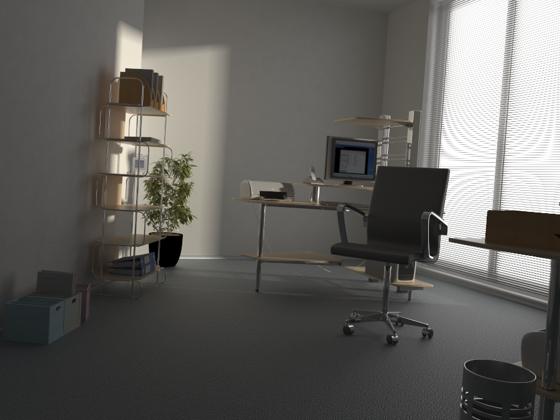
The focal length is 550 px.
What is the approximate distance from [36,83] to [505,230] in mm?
2626

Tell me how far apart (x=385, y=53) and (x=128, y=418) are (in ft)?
18.6

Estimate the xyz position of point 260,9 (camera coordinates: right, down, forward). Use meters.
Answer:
(-0.21, -2.22, 6.05)

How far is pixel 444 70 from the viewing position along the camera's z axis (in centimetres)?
592

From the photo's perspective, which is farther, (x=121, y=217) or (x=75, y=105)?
(x=121, y=217)

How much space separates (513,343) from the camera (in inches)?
134

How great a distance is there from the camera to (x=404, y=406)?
2322 millimetres

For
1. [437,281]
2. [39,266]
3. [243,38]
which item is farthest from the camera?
[243,38]

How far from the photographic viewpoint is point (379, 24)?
6614mm

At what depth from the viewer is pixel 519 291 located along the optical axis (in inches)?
191

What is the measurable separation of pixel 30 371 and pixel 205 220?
363 cm

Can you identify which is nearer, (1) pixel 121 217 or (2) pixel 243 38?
(1) pixel 121 217

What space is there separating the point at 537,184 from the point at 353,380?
3034mm

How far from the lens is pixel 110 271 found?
416cm

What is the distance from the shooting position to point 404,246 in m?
3.59

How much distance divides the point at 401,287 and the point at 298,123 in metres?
2.59

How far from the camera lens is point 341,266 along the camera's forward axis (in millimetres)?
6077

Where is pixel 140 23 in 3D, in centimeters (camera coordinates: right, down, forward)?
(-122, -163, 476)

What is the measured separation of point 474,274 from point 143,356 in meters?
3.57

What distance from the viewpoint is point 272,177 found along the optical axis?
20.5 feet

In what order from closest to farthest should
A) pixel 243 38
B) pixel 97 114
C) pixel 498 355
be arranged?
pixel 498 355 < pixel 97 114 < pixel 243 38

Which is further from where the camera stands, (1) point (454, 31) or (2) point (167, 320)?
(1) point (454, 31)

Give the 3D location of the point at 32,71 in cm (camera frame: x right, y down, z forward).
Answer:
(-141, -79, 310)
